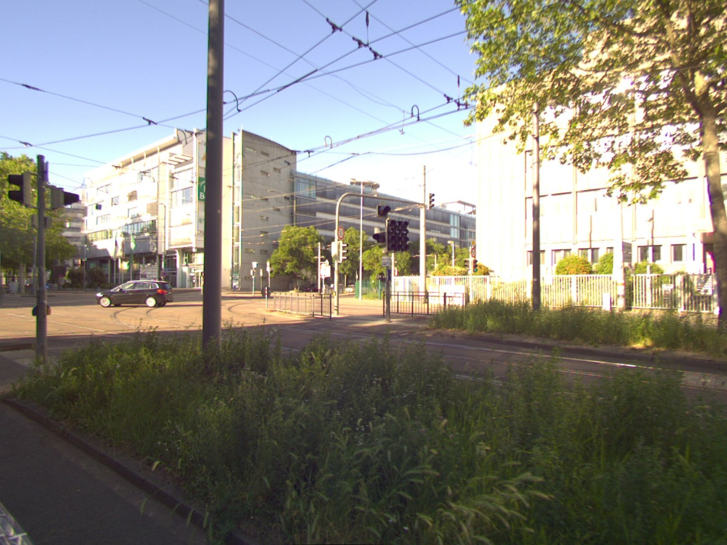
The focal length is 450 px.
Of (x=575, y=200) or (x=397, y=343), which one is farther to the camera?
(x=575, y=200)

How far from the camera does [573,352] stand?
10009 millimetres

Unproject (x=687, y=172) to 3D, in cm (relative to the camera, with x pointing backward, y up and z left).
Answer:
(-1491, 307, -1023)

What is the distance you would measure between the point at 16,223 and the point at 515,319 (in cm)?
6056

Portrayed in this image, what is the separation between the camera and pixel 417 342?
452 inches

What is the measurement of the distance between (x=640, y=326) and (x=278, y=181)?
73115 millimetres

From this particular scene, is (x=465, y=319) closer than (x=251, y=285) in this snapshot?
Yes

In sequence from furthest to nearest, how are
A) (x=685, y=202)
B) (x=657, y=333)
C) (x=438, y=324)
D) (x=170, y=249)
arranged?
(x=170, y=249), (x=685, y=202), (x=438, y=324), (x=657, y=333)

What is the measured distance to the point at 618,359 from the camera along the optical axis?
917 centimetres

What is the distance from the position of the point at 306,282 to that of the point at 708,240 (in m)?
54.0

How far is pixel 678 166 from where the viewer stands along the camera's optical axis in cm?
1497

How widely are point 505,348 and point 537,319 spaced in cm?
217

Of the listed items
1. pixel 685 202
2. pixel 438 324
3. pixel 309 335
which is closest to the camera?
pixel 309 335

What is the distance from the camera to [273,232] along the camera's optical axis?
253 ft

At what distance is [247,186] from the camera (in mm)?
71895

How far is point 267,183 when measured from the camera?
75.7 metres

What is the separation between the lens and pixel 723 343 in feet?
31.0

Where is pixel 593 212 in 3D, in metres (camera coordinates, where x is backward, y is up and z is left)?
(-42.91, 5.40, -21.09)

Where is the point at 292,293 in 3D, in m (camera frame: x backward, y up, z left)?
(-20.00, -0.91, 3.19)

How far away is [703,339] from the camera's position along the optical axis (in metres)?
10.2

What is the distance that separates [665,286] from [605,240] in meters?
14.7

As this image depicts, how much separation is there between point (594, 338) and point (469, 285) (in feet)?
68.7

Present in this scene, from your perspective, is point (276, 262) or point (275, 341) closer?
point (275, 341)
